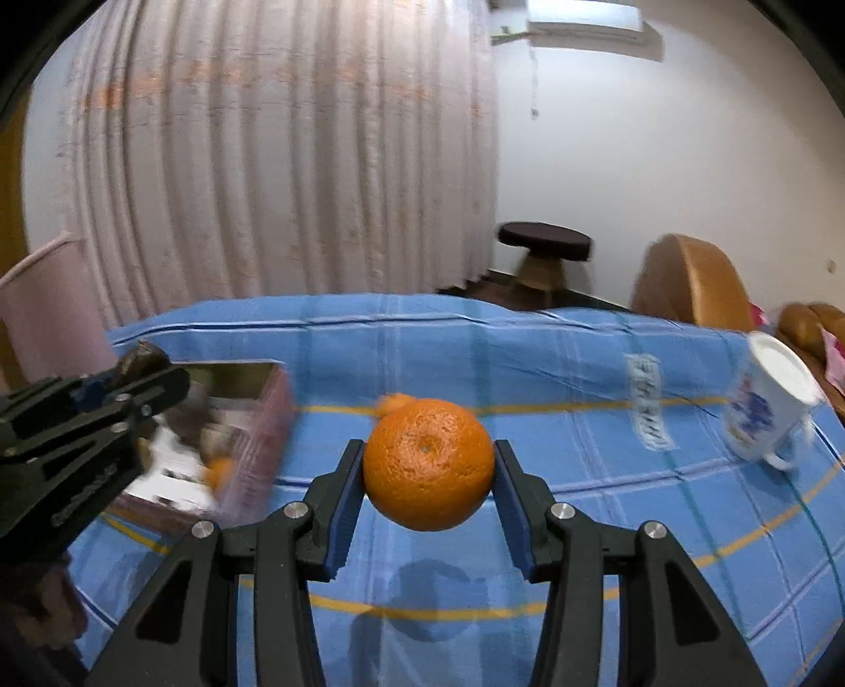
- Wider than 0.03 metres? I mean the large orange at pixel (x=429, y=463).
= yep
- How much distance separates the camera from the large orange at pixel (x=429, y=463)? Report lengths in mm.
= 95
